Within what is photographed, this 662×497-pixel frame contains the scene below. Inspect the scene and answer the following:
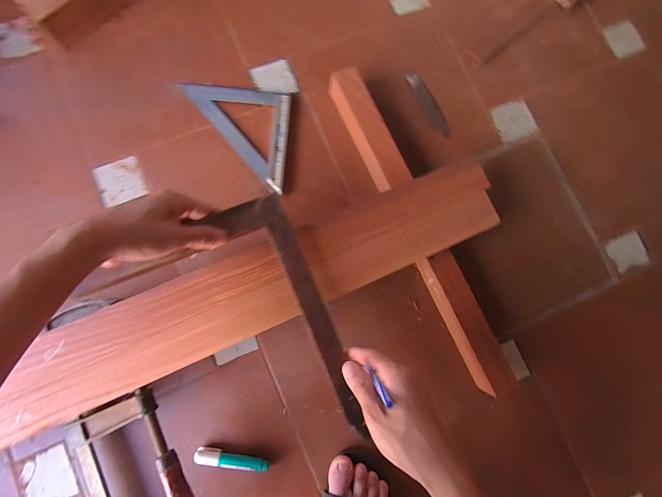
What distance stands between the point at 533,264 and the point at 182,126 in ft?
2.137

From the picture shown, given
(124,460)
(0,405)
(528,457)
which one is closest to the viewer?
(0,405)

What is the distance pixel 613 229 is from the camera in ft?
1.753

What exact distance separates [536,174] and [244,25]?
0.585 metres

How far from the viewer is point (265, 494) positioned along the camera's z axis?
17.32 inches

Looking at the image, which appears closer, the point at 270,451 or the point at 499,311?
the point at 270,451

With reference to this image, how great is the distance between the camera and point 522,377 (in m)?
0.493

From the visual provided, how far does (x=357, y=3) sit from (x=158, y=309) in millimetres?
637

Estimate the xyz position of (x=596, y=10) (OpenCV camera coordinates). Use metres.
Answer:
(0.524, -0.469, 0.588)

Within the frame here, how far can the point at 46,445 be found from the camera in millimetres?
423

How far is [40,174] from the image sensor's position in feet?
1.576

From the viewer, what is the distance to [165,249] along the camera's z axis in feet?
0.973

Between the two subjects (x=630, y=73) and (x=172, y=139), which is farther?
(x=630, y=73)

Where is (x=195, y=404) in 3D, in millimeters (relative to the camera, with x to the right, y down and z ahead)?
(-205, 236, 451)

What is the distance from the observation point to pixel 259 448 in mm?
450

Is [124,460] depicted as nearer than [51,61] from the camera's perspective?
Yes

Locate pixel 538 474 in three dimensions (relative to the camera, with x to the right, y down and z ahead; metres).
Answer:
(0.333, 0.362, 0.478)

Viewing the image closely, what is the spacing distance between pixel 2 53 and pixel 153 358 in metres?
0.585

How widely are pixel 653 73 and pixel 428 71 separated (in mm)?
447

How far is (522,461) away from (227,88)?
79.4cm

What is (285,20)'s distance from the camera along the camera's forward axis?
1.821 feet

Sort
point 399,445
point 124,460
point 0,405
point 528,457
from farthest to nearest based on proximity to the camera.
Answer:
1. point 528,457
2. point 124,460
3. point 0,405
4. point 399,445

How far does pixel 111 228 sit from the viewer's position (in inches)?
10.39
